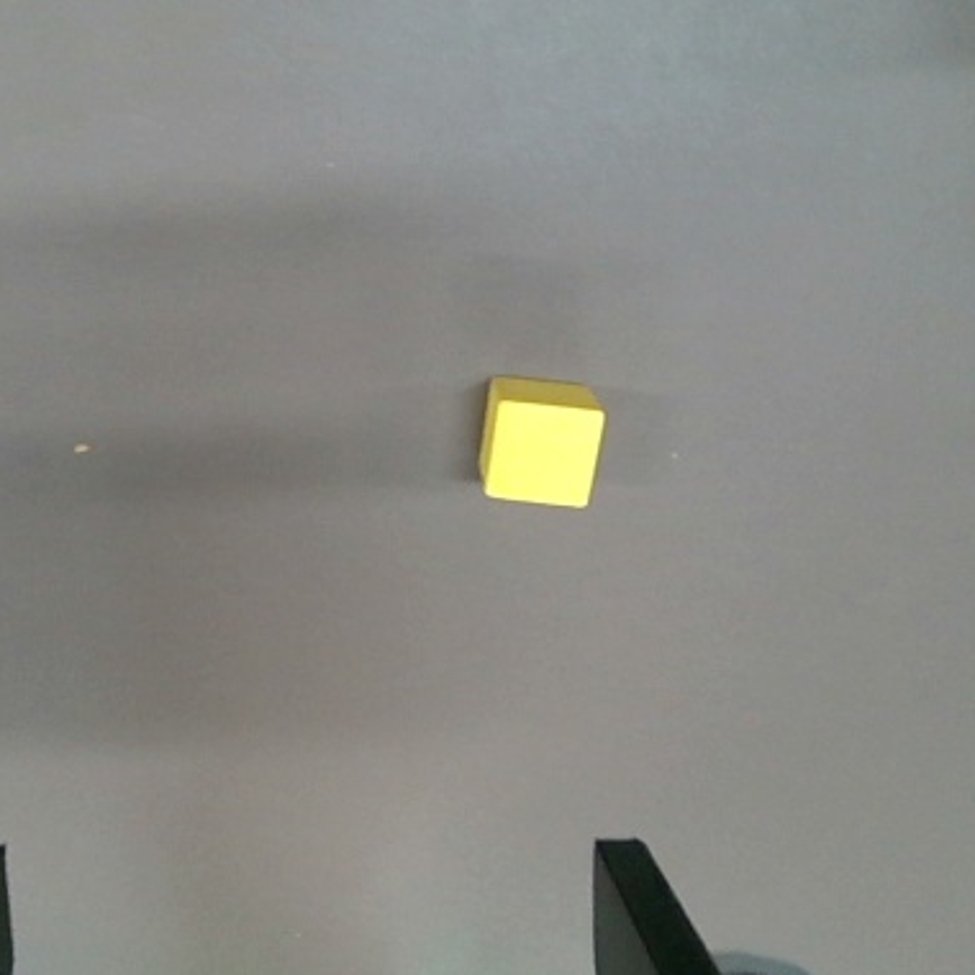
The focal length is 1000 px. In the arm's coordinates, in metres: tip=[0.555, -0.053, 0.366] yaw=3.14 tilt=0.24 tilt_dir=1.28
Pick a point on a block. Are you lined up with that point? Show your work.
Block: at (540, 442)
Going straight down, the gripper lands at: (388, 370)
Offset right in the picture ≈ 0.074 m
Offset up in the picture ≈ -0.025 m
Picture right, in the arm's axes = (cos(yaw), sin(yaw)) = (cos(3.14), sin(3.14)) = (-1.000, 0.002)
Picture up, in the arm's axes = (-sin(yaw), cos(yaw)) = (-0.002, -1.000)
Move = offset right · picture right + offset up · picture up = 0.074 · (-1.000, 0.002) + (-0.025) · (-0.002, -1.000) = (-0.074, 0.025) m
Target = tip + move = (0.555, -0.053) + (-0.074, 0.025) = (0.481, -0.028) m
Length of the move = √((-0.074)² + 0.025²) = 0.078 m
Lined up (within 0.02 m)? 0.078 ≥ 0.02, so no
